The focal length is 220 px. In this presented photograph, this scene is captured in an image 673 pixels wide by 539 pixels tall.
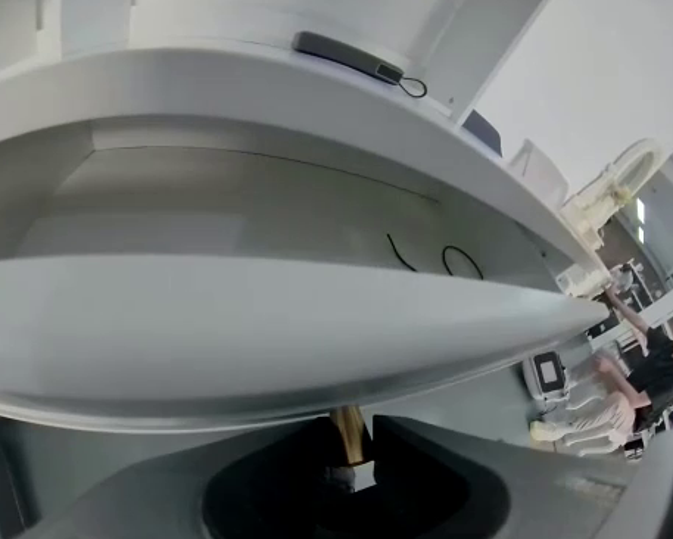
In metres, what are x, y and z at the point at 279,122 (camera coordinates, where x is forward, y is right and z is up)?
(0.055, -0.015, 0.039)

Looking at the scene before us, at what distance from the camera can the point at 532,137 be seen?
2.065ft

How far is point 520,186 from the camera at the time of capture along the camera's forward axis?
0.079m

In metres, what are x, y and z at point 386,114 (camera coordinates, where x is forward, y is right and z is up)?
(0.056, 0.013, 0.044)

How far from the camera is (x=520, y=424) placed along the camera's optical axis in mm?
780

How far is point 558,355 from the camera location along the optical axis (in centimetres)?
87.3

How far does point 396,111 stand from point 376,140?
1.0 cm

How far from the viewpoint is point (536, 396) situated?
83.6 cm

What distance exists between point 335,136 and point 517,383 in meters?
1.509

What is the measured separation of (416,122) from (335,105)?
2.4 centimetres

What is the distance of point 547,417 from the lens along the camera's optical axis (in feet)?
2.656

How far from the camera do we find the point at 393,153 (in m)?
0.067

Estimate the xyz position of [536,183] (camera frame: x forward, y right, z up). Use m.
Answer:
(0.729, 0.828, 0.405)

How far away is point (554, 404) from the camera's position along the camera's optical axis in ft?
2.625

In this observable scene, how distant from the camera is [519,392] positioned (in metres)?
0.897
